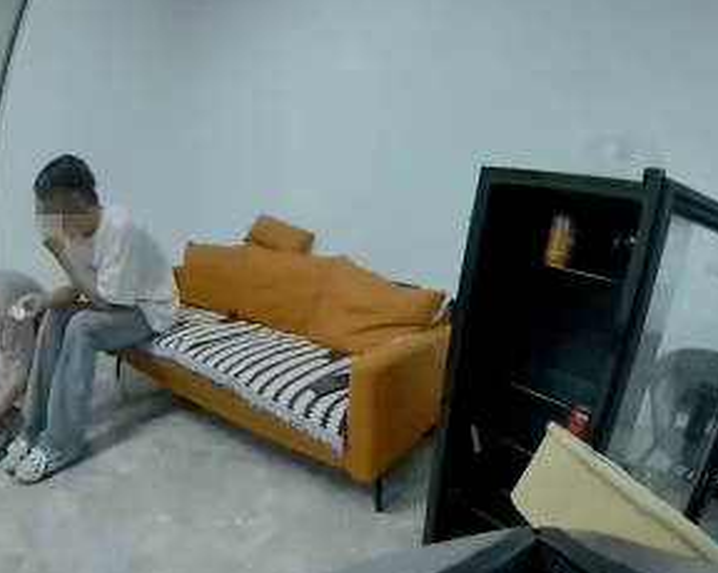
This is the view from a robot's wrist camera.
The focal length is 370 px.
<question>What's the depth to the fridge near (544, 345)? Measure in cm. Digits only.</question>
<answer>88.2</answer>
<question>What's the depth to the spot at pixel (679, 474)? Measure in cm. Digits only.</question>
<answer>50.8</answer>
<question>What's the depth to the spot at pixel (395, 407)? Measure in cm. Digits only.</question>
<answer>113.0</answer>
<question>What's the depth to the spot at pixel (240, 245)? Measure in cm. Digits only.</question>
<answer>208.8</answer>
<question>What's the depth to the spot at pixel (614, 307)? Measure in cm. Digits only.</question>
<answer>74.9</answer>
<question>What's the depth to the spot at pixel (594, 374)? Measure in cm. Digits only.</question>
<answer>78.4</answer>
